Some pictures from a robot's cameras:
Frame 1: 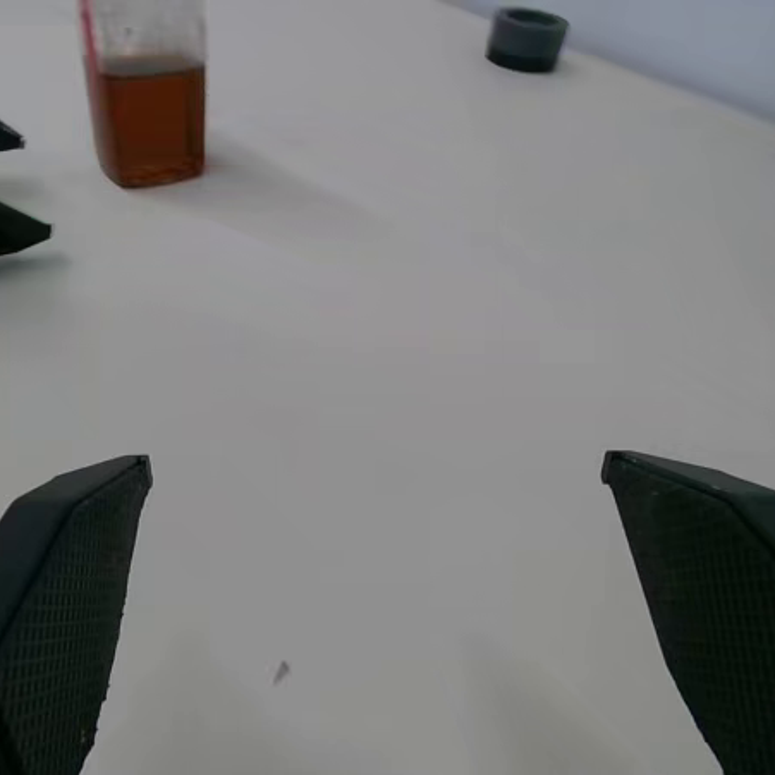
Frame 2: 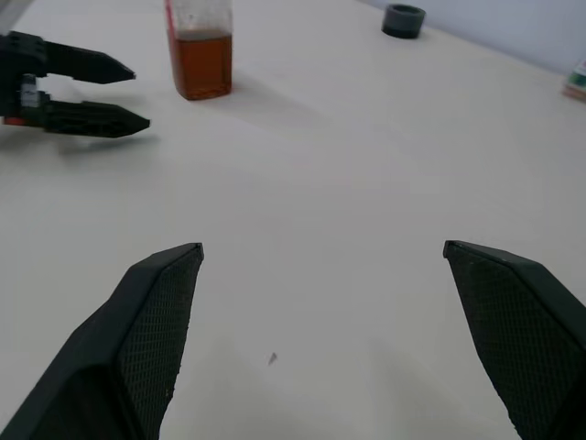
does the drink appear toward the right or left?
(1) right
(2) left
2
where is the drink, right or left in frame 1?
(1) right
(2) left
2
